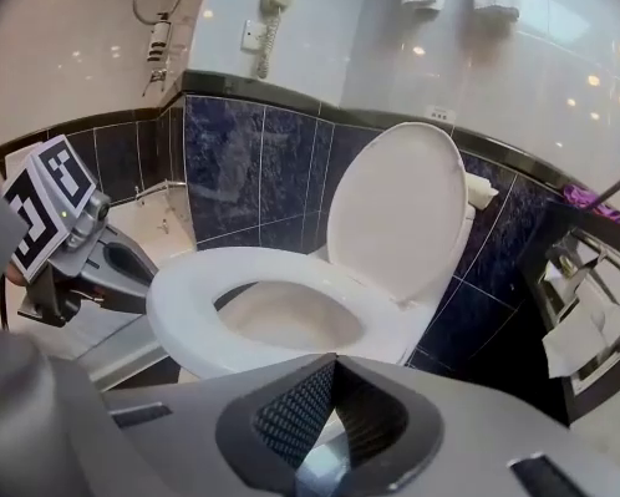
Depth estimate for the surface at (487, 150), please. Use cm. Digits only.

37.4

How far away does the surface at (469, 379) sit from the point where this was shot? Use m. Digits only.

0.547

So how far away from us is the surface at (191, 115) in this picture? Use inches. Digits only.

15.2

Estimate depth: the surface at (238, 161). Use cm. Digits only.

53.7

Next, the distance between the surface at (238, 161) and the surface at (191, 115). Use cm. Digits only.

18.4

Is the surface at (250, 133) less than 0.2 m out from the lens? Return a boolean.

False

